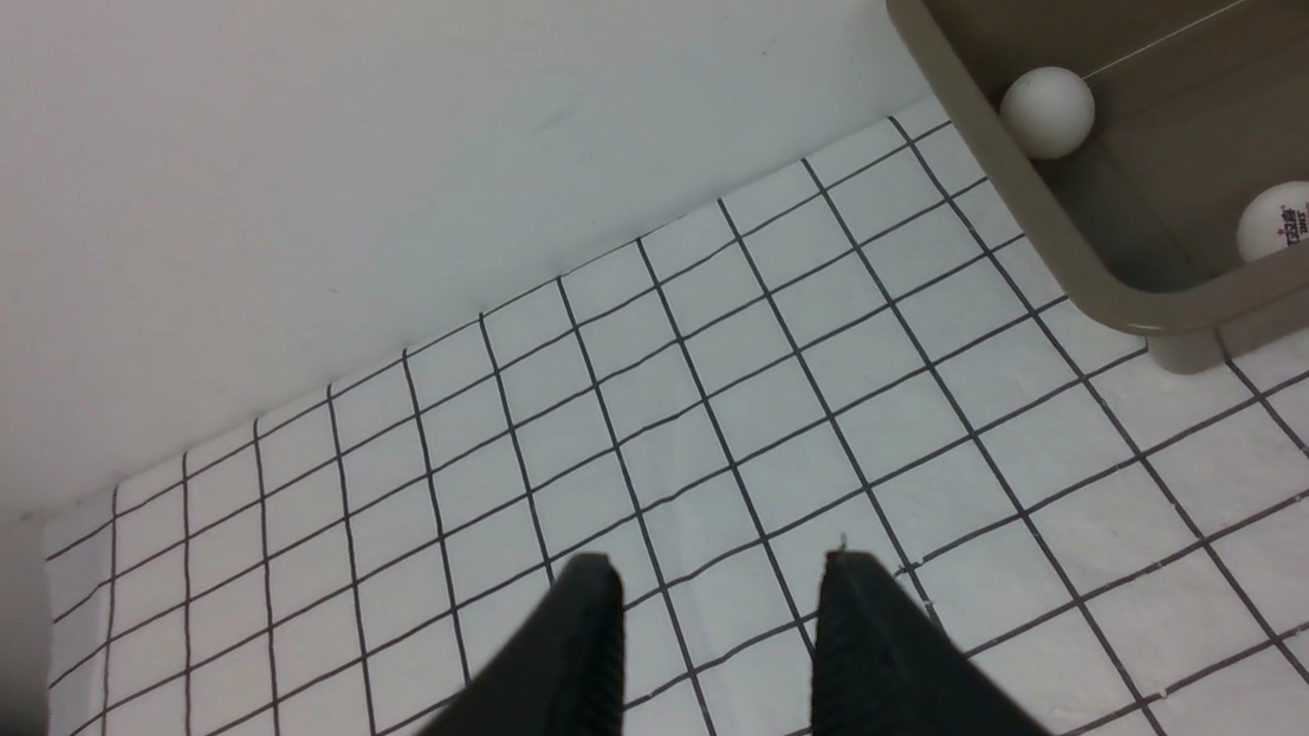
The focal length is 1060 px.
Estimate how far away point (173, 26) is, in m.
0.427
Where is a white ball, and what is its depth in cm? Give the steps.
Location: (1047, 104)
Endpoints: (1023, 75), (1076, 147)
Size in the image = √((1076 − 1023)² + (147 − 75)²) = 89 px
Actual size ≈ 4.0 cm
Distance from the camera = focal length × actual size ÷ size in the image = 1060 × 4.0 ÷ 89 = 47.6 cm
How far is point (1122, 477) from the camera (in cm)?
40.2
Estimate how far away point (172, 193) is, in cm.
48.4
